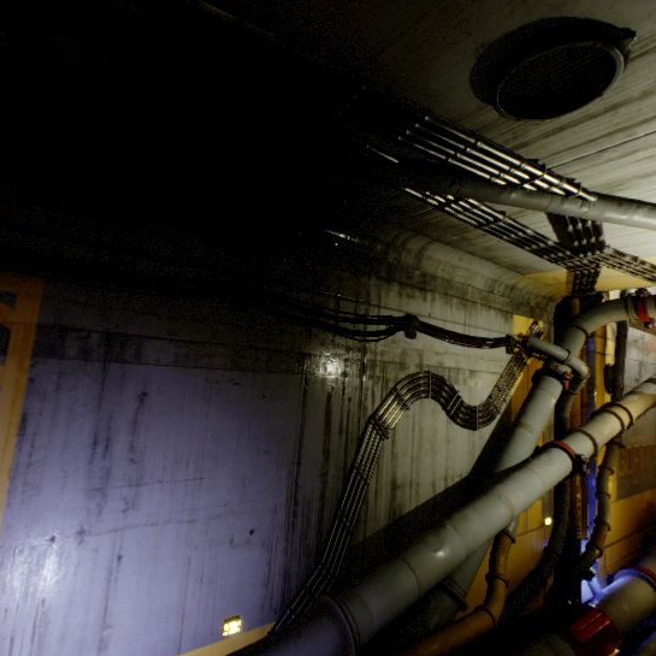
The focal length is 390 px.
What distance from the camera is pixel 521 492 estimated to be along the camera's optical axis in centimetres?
592

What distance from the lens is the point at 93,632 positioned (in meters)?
3.62

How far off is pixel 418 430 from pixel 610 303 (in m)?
5.73

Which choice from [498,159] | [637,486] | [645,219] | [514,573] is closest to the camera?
[498,159]

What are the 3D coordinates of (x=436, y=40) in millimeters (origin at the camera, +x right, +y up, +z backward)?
(696, 1859, -2438)

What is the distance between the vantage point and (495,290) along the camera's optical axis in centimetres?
787

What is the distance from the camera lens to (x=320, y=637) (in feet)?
12.3

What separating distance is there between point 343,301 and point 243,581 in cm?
365

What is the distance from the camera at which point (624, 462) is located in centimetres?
1159

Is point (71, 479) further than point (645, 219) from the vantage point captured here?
No

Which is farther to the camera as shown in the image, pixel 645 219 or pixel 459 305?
pixel 459 305

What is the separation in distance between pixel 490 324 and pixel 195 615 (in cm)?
664

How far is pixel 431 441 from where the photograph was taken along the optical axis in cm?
655

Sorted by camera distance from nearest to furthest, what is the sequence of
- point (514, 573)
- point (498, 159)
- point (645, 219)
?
point (498, 159), point (645, 219), point (514, 573)

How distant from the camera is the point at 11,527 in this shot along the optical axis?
3.29 meters

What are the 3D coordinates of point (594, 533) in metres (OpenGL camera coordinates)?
(5.99, -4.63, -8.97)

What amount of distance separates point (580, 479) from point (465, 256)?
7303mm

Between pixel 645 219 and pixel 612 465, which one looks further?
pixel 612 465

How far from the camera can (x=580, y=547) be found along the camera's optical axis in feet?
29.8

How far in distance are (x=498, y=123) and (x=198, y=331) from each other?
355 centimetres

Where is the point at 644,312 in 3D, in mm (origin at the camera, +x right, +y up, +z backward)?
(6570, 338, -8124)

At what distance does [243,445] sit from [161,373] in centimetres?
129

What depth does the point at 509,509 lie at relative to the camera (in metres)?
5.65
